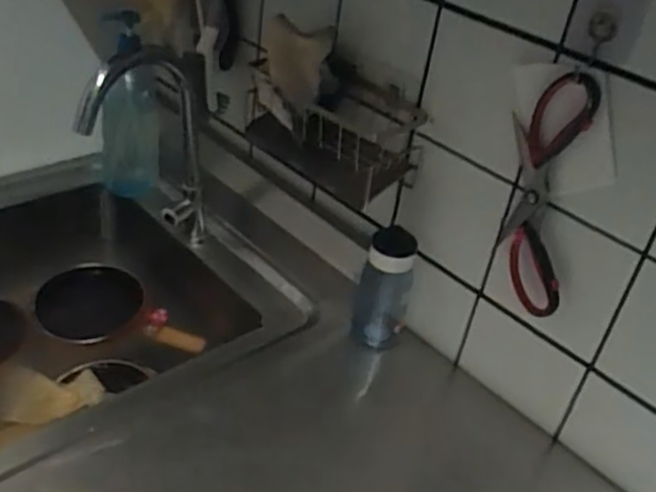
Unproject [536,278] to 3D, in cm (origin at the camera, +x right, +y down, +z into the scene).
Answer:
(22.4, 3.5, 74.9)

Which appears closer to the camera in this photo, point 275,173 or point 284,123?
point 284,123

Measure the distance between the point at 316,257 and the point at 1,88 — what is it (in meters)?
0.64

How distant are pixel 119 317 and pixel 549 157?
72.4cm

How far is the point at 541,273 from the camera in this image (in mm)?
748

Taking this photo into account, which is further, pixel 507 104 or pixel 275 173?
pixel 275 173

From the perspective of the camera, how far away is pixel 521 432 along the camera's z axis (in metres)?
0.83

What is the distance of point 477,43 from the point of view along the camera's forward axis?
74.0cm

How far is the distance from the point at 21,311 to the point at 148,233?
0.24 meters

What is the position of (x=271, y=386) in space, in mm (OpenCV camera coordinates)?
(-70, 174, 858)

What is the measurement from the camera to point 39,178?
1.19m

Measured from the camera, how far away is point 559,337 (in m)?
0.77

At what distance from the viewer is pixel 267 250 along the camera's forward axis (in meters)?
1.07

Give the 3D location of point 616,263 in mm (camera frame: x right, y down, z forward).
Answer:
(285, 17, 691)

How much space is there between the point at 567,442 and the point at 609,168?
0.34 meters

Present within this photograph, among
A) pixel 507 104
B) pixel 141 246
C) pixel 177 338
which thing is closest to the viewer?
pixel 507 104

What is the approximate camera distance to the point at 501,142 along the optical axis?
2.478ft

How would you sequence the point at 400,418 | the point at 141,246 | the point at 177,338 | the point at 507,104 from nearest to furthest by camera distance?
the point at 507,104 → the point at 400,418 → the point at 177,338 → the point at 141,246

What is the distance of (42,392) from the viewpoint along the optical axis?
962 millimetres

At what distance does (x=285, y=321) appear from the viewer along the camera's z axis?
96.8cm

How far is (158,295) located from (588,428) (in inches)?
29.59

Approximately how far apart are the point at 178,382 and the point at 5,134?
63.8cm
